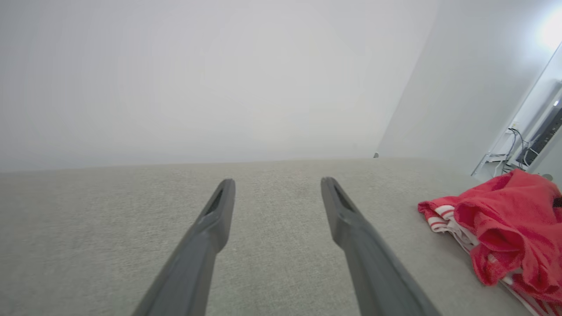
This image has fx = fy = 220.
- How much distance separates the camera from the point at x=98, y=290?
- Roughly 0.155 meters from the viewpoint.
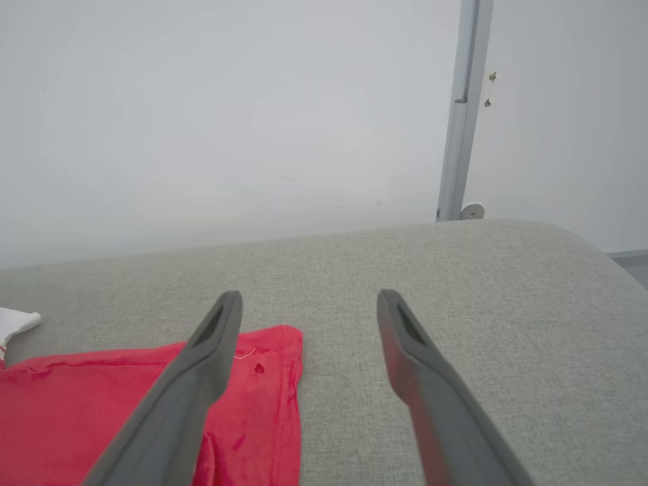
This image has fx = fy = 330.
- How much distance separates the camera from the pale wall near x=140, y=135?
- Roughly 0.487 meters from the viewpoint.
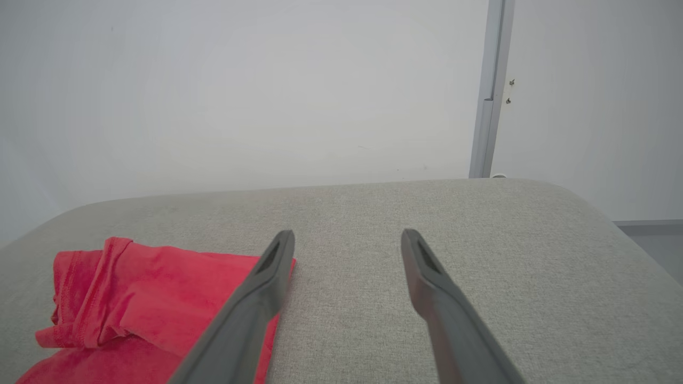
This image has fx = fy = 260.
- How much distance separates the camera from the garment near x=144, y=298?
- Roughly 0.215 meters from the viewpoint.
